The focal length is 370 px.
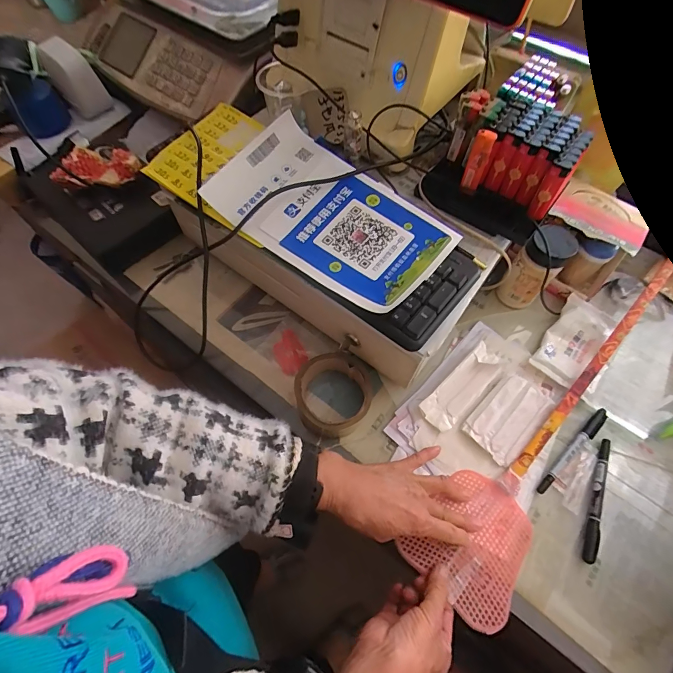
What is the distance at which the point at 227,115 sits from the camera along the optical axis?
0.499 metres

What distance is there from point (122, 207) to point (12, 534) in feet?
1.650

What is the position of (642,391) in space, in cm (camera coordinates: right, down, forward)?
(39.2, 7.1, 47.9)

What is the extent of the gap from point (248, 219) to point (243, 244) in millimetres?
31

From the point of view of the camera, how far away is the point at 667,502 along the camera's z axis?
0.422 meters

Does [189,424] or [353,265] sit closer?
[189,424]

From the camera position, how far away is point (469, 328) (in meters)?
0.514

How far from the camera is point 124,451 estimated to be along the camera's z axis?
0.912 ft

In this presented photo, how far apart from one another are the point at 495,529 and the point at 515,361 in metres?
0.205

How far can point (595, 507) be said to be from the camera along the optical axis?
0.409 metres

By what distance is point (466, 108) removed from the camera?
42.9 cm

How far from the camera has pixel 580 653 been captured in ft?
1.182

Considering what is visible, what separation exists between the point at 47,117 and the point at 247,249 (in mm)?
471

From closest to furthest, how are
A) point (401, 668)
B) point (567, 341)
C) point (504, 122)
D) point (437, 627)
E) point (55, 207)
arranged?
point (401, 668) → point (437, 627) → point (504, 122) → point (567, 341) → point (55, 207)

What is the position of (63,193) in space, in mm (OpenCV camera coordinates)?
(-404, -211, 553)

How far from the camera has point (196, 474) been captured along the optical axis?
0.972 feet

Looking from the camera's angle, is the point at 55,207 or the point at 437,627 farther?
the point at 55,207

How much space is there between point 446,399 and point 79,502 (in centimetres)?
37.0

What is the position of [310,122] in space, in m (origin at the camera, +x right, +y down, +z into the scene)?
(-0.034, -0.287, 0.499)

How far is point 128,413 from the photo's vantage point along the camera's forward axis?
0.926 feet

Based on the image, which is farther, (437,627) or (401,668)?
(437,627)

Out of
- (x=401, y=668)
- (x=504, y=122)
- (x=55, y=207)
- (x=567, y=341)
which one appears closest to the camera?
(x=401, y=668)

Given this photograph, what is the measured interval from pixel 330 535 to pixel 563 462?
785 millimetres
